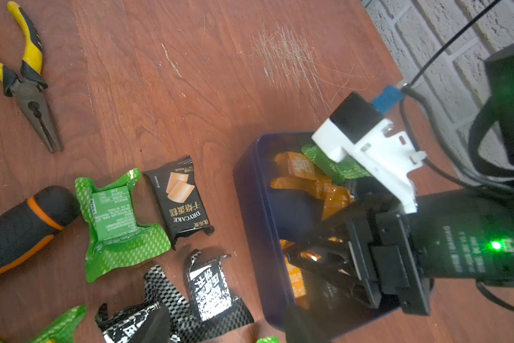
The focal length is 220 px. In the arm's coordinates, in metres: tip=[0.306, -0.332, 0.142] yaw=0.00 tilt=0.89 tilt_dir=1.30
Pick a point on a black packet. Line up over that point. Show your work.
Black packet: at (185, 214)
Spot straight below the gripper: (188, 296)
Gap right in the image ≈ -0.009 m
Gap up in the image ≈ 0.069 m
Image right, in the arm's axes = (cos(yaw), sin(yaw)) = (cos(0.00), sin(0.00)) = (1.000, 0.000)
Image up, in the arm's axes = (-sin(yaw), cos(yaw)) = (0.000, 1.000)
Move = gap right × image right + gap up × image up = -0.009 × (1.000, 0.000) + 0.069 × (0.000, 1.000) = (-0.009, 0.069) m
New position = tip + move = (0.306, -0.332) + (-0.009, 0.069) = (0.297, -0.263) m
Length of the move = √((-0.009)² + 0.069²) = 0.070 m
Lined up already (within 0.02 m)? 0.070 ≥ 0.02, so no
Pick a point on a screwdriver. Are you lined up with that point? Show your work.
Screwdriver: at (20, 232)
Spot straight below the gripper: (188, 296)
Gap right in the image ≈ -0.127 m
Gap up in the image ≈ 0.043 m
Image right, in the arm's axes = (cos(yaw), sin(yaw)) = (cos(0.00), sin(0.00)) = (1.000, 0.000)
Image up, in the arm's axes = (-sin(yaw), cos(yaw)) = (0.000, 1.000)
Move = gap right × image right + gap up × image up = -0.127 × (1.000, 0.000) + 0.043 × (0.000, 1.000) = (-0.127, 0.043) m
New position = tip + move = (0.306, -0.332) + (-0.127, 0.043) = (0.179, -0.289) m
Length of the move = √((-0.127)² + 0.043²) = 0.134 m
Lined up (within 0.02 m)? 0.134 ≥ 0.02, so no
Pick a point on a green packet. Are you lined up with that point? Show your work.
Green packet: at (126, 243)
Spot straight below the gripper: (188, 296)
Gap right in the image ≈ -0.058 m
Gap up in the image ≈ 0.041 m
Image right, in the arm's axes = (cos(yaw), sin(yaw)) = (cos(0.00), sin(0.00)) = (1.000, 0.000)
Image up, in the arm's axes = (-sin(yaw), cos(yaw)) = (0.000, 1.000)
Move = gap right × image right + gap up × image up = -0.058 × (1.000, 0.000) + 0.041 × (0.000, 1.000) = (-0.058, 0.041) m
New position = tip + move = (0.306, -0.332) + (-0.058, 0.041) = (0.248, -0.291) m
Length of the move = √((-0.058)² + 0.041²) = 0.071 m
Lined up (within 0.02 m)? 0.071 ≥ 0.02, so no
